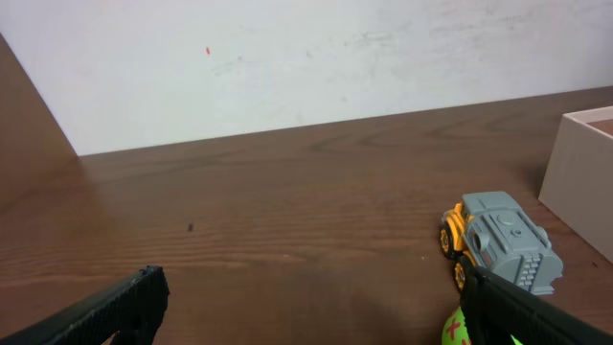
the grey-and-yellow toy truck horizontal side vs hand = right
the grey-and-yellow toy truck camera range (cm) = 23.0
